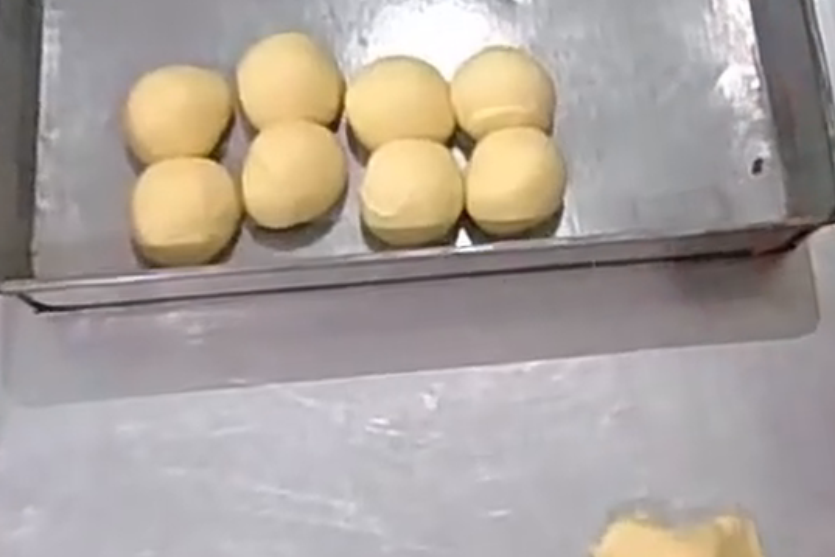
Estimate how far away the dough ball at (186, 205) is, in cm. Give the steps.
Endpoints: (129, 212), (241, 212)
Physical span ≈ 5.1 cm
Span in the image = 241 - 129 = 112 px
Focal length ≈ 1210 px
Depth = focal length · physical span / span in the image = 1210 · 5.1 / 112 = 55.1 cm
